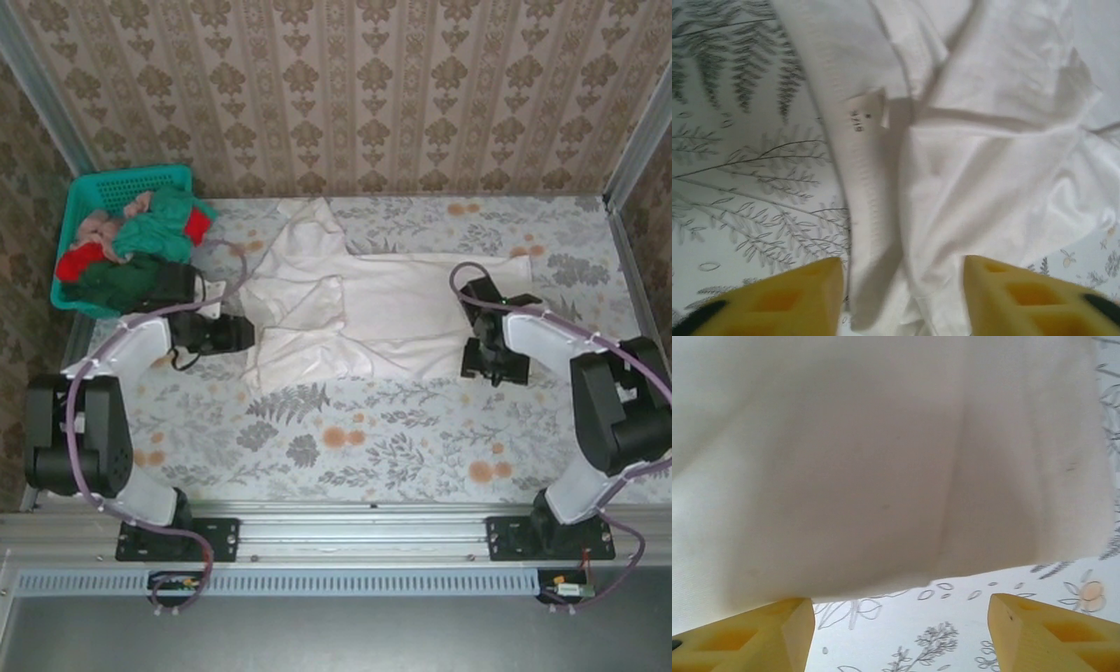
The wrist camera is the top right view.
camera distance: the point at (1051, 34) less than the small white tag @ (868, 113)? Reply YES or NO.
NO.
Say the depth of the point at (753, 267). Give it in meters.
0.136
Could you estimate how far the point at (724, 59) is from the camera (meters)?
0.129
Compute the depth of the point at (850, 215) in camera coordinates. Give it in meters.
0.155
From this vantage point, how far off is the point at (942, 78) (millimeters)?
175
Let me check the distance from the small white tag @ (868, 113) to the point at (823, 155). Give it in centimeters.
3.5
